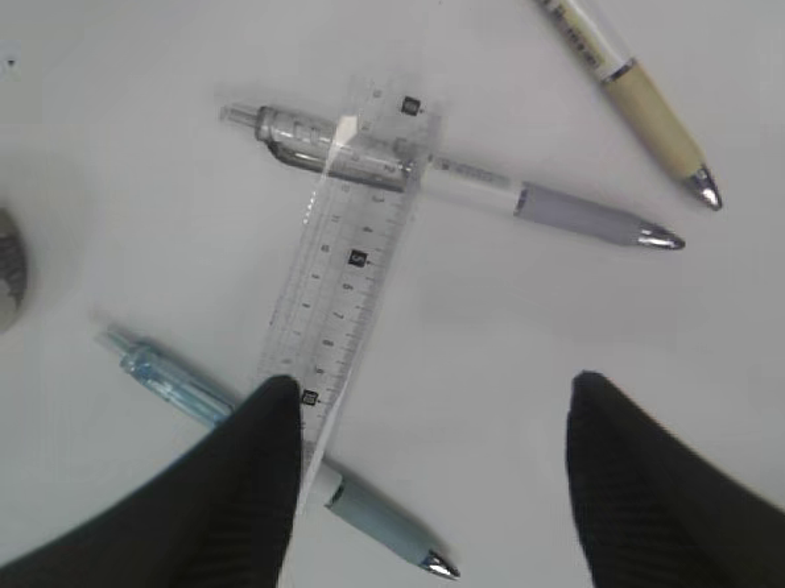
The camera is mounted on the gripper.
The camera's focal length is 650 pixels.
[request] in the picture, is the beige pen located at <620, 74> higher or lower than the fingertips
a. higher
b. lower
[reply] a
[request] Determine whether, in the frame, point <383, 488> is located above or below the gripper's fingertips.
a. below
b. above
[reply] a
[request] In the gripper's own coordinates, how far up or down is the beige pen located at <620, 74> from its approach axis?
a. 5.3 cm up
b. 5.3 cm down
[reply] a
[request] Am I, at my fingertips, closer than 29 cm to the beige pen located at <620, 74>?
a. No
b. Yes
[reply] b
